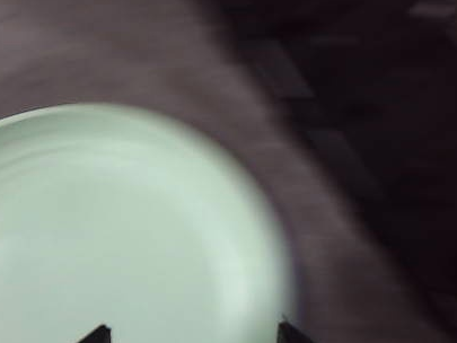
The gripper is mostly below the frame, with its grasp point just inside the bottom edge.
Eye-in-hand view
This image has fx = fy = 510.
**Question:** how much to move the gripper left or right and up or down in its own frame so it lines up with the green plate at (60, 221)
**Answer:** left by 71 mm, down by 27 mm

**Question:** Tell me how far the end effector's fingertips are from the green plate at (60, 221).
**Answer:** ~167 mm

